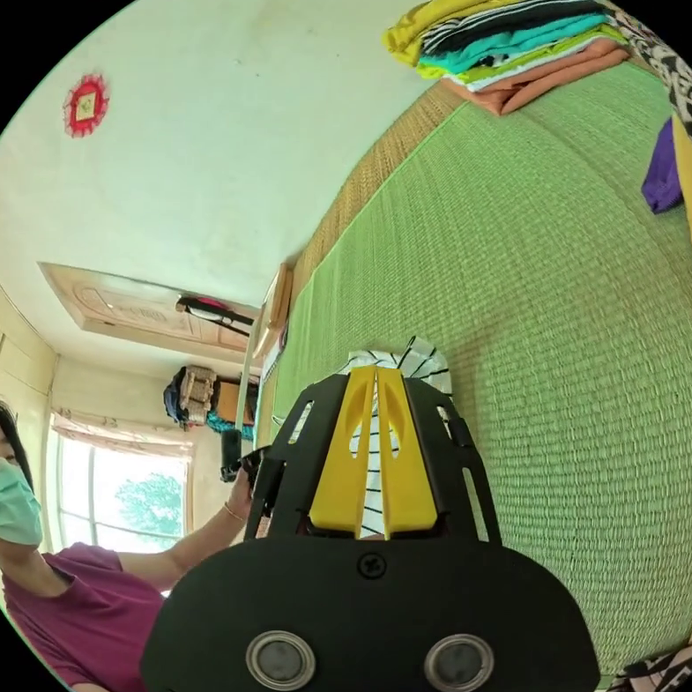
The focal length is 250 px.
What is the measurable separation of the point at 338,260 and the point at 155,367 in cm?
313.9

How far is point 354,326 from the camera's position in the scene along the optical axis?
498 millimetres

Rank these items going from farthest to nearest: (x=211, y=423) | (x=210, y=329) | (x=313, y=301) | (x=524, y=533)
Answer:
1. (x=211, y=423)
2. (x=210, y=329)
3. (x=313, y=301)
4. (x=524, y=533)

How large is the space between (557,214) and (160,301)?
2.06 metres

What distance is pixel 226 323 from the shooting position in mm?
1625

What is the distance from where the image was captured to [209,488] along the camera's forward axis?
273.1cm

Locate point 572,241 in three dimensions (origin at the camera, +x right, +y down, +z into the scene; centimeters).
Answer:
(19.6, -10.0, 15.0)

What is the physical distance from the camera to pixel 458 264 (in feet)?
0.92

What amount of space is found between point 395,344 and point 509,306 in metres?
0.18

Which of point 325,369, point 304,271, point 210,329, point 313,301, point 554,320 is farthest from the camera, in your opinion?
point 210,329

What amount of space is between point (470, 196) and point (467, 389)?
0.26m

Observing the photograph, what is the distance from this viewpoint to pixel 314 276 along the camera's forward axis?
0.84m

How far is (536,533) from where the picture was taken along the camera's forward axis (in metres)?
0.11

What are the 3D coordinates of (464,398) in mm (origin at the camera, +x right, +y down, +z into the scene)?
(119, 52, 226)

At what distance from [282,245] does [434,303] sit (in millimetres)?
1017

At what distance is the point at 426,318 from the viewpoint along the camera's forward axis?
0.31 meters

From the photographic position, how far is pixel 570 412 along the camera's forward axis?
12.8 cm

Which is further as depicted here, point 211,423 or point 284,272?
point 211,423

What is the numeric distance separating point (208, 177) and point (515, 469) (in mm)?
1196

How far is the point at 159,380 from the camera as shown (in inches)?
117.07

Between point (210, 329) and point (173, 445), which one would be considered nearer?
point (210, 329)

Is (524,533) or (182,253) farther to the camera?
(182,253)

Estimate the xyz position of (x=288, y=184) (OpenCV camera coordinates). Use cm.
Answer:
(-22.9, -61.9, 83.6)
